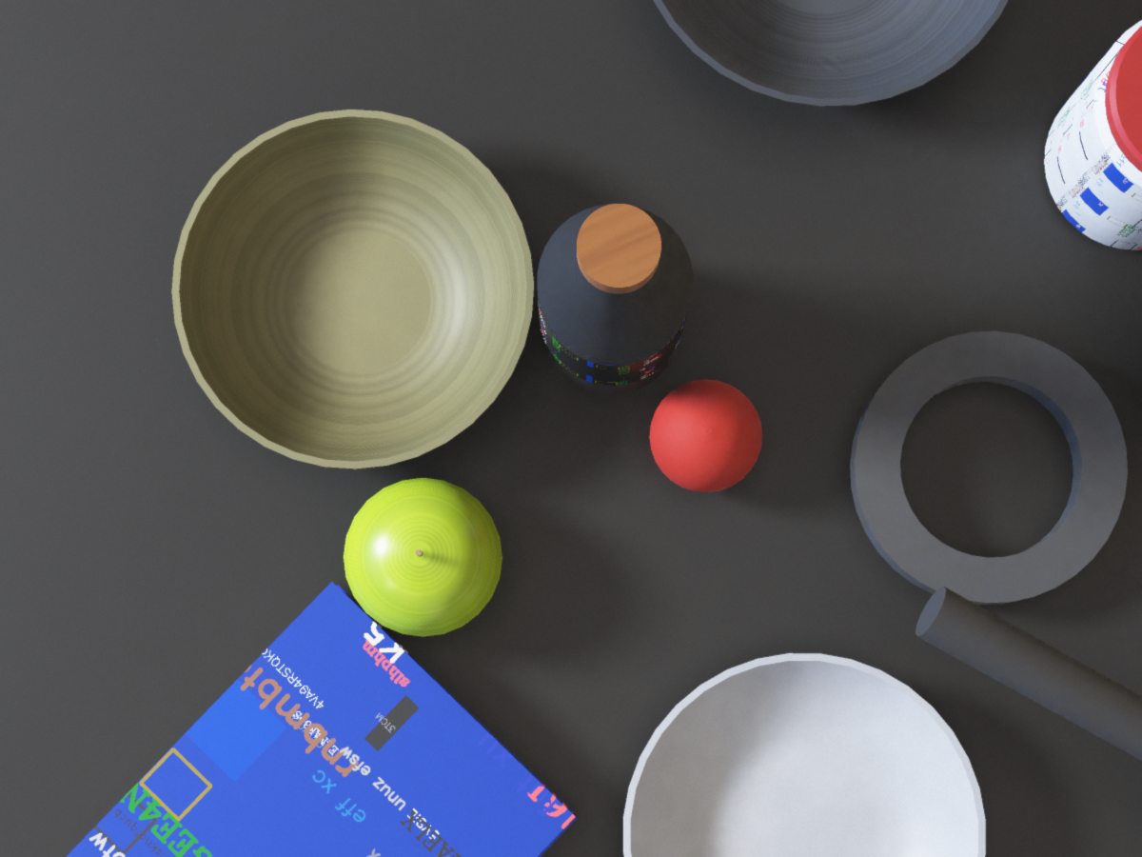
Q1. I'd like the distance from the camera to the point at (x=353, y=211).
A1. About 1.35 m.

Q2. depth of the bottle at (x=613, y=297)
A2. About 1.14 m.

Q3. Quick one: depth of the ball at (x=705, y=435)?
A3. About 1.29 m.

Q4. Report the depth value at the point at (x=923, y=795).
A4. About 1.32 m.

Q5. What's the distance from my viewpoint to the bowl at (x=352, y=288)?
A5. About 1.34 m.

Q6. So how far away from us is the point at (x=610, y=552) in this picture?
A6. About 1.34 m.

